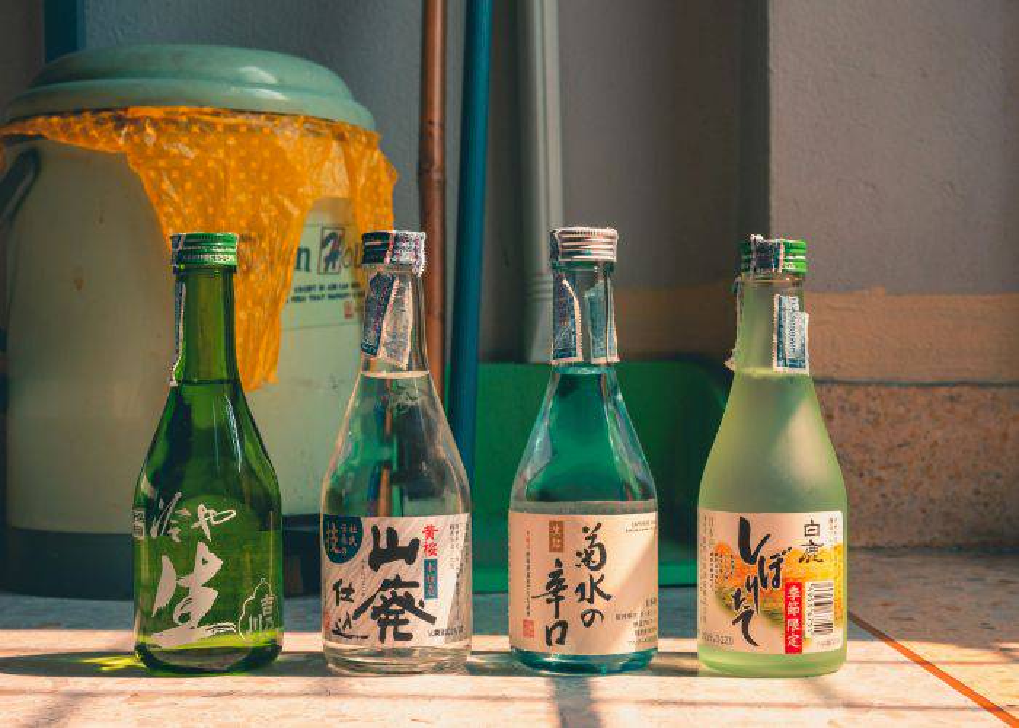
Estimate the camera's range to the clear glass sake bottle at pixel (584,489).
About 94.6 centimeters

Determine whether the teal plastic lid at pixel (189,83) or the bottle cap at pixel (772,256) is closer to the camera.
The bottle cap

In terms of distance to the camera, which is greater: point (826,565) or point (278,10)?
Point (278,10)

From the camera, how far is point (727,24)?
About 142.6 centimeters

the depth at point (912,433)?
About 136.1 centimeters

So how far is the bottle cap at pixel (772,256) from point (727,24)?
About 54.9 centimeters

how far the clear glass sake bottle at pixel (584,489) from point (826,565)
About 12.2 centimeters

